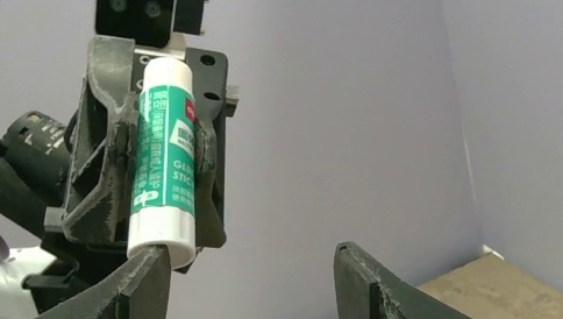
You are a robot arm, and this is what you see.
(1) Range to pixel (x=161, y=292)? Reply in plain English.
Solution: 5.2 in or so.
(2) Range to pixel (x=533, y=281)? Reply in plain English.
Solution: 32.0 in or so.
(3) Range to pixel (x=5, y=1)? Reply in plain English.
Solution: 25.7 in or so.
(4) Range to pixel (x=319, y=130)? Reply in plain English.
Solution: 32.2 in or so.
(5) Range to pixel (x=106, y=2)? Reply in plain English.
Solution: 10.7 in or so.
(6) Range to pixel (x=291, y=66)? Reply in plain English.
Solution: 30.8 in or so.
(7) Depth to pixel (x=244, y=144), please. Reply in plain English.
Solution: Maybe 31.0 in.
